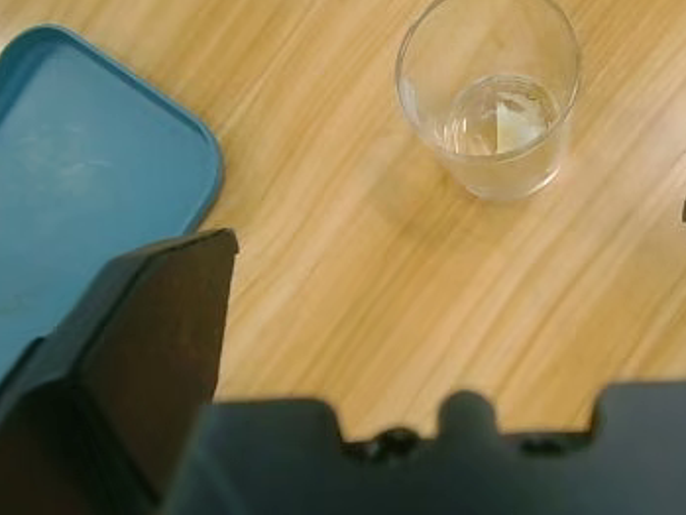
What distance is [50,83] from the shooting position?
398 mm

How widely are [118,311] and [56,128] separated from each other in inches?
13.51

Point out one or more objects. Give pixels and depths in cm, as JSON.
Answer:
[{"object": "coffee", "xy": [500, 122], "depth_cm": 29.6}, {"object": "tumbler", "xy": [490, 85], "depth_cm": 29.9}, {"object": "teal tray", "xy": [20, 223], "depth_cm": 39.3}]

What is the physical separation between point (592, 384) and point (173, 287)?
22.6 cm

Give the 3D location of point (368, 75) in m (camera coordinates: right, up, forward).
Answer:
(0.014, 0.100, 0.327)

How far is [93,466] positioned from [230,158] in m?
0.28

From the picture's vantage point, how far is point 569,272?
0.904ft

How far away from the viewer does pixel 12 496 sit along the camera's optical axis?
0.240 feet

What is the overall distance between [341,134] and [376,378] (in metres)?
0.13

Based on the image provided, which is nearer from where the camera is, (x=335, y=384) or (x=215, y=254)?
(x=215, y=254)

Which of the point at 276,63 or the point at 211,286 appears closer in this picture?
the point at 211,286

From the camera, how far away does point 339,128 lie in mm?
330

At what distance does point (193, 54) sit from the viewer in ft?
1.21

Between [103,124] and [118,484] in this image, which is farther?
[103,124]

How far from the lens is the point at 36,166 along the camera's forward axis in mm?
394

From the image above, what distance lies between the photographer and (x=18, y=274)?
38.9cm

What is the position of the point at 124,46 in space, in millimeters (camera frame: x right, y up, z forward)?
(-127, 126, 386)

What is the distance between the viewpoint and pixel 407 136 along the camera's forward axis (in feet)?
1.03
